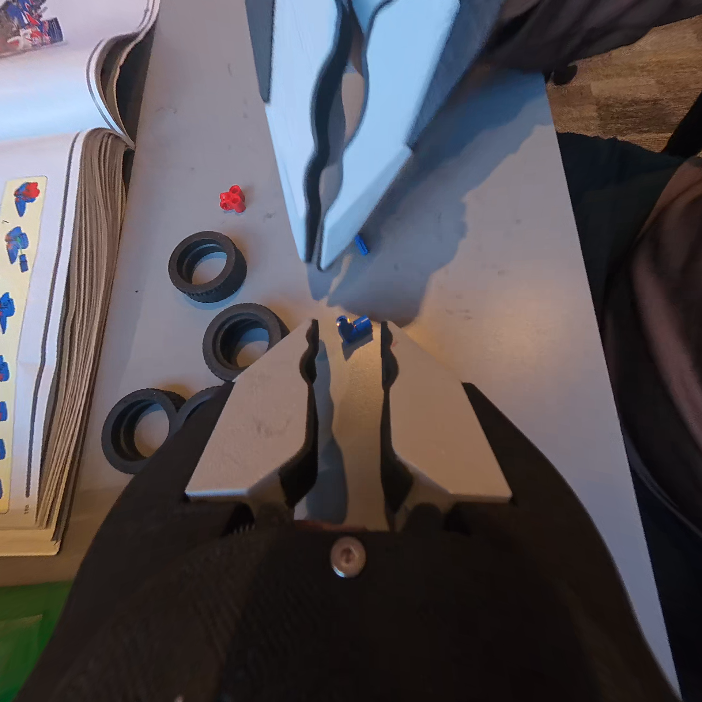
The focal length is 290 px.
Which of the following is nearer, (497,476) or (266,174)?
(497,476)

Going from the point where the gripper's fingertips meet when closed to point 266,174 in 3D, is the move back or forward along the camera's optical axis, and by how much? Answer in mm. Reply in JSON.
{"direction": "forward", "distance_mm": 52}

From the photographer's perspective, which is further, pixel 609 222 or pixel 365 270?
pixel 609 222

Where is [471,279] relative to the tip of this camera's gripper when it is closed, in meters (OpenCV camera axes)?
(0.069, -0.026, 0.016)

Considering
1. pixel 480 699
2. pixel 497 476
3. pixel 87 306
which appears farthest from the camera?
pixel 87 306

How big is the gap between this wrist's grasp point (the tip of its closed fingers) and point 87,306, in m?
0.159

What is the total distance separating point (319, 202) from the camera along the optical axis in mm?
142

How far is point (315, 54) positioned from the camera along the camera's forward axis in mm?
109

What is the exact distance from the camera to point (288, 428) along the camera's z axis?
0.078 metres

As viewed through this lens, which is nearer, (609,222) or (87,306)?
(87,306)

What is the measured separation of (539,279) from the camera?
164 millimetres

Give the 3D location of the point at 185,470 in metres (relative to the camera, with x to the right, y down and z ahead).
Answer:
(-0.038, 0.027, 0.068)

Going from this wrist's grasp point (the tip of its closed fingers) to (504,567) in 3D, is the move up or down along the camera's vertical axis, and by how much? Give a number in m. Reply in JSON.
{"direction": "down", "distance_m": 0.051}

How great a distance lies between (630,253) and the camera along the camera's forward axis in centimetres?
23.3

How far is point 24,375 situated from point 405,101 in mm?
223

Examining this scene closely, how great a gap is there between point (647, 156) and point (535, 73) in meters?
0.165

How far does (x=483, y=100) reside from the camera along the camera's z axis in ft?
0.659

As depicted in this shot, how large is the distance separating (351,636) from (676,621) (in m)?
0.304

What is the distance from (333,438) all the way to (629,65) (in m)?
1.695

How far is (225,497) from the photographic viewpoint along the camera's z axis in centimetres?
6.3

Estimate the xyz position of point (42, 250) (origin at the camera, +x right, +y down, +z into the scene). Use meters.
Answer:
(-0.175, -0.057, 0.168)

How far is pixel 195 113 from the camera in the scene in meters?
0.227

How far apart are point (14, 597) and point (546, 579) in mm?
212

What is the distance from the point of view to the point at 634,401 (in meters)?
0.202

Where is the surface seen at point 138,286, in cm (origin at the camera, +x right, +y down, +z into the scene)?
(-13.7, -4.2, 19.0)

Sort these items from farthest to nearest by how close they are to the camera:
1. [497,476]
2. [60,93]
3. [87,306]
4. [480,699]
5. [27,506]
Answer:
[60,93], [87,306], [27,506], [497,476], [480,699]

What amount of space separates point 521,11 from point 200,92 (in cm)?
22.5
